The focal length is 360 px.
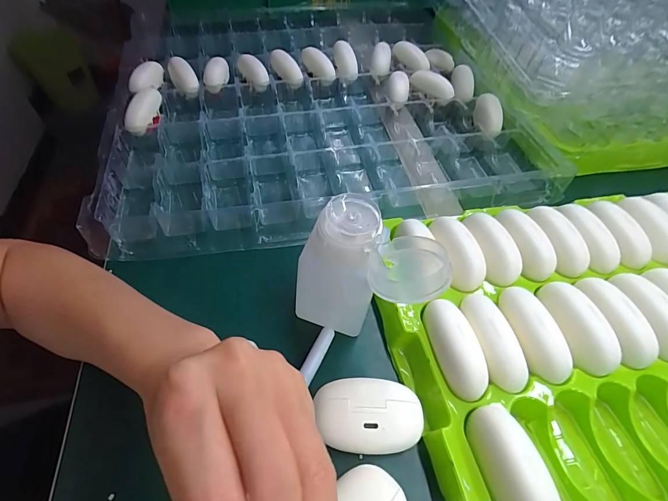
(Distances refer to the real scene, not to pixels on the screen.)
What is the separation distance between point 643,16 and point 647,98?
79mm

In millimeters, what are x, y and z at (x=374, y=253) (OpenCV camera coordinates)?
(23, 2, 206)

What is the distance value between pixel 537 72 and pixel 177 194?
35.4 centimetres

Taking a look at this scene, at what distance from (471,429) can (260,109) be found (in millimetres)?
398

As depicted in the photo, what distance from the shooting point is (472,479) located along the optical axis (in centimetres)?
20.7

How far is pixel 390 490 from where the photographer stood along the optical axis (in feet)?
0.666

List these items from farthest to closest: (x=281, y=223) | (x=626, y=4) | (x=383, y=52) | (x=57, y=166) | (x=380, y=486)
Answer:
(x=57, y=166)
(x=383, y=52)
(x=626, y=4)
(x=281, y=223)
(x=380, y=486)

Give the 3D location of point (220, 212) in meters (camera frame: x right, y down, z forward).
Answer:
(-0.099, -0.033, 0.310)

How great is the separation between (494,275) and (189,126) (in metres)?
0.340

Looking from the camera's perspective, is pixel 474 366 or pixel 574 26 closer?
pixel 474 366

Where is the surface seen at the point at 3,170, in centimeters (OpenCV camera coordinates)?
(-132.5, -32.0, 137.6)

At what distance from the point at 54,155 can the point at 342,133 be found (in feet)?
4.977

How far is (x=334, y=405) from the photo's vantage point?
22.6cm

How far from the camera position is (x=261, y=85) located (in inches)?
17.53

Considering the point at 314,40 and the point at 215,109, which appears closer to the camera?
the point at 215,109

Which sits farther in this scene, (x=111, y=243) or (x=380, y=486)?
(x=111, y=243)

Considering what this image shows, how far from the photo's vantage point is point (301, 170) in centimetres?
38.9

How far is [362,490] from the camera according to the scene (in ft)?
0.665

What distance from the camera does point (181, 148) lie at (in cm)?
40.3

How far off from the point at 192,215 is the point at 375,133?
254 mm

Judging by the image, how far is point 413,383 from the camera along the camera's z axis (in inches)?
10.08

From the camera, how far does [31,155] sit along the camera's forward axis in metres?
1.389

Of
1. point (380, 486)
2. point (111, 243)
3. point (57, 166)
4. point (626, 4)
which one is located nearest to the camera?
point (380, 486)
